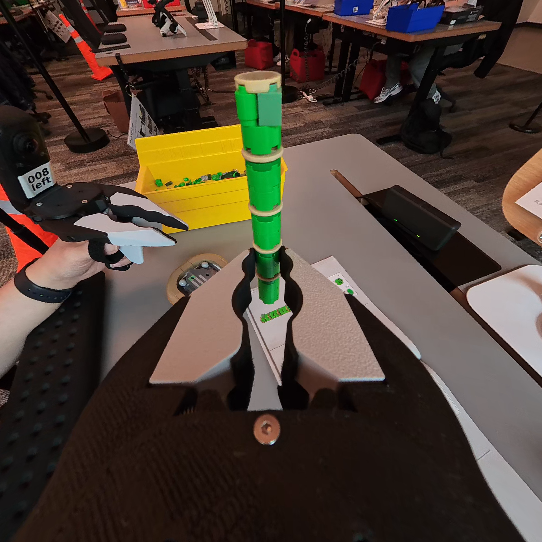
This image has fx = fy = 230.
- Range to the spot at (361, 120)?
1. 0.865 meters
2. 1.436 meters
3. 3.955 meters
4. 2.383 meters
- 4. 2.383 meters
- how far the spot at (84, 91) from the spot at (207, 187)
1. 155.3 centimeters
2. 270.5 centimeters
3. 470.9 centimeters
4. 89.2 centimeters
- 3. 470.9 centimeters
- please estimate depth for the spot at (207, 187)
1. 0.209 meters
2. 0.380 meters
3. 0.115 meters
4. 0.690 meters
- 2. 0.380 meters
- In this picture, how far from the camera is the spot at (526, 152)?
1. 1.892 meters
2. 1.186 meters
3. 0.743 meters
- 1. 1.892 meters
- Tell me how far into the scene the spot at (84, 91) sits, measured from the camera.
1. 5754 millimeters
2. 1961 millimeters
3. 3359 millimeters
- 3. 3359 millimeters
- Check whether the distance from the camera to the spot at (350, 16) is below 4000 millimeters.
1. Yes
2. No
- 1. Yes
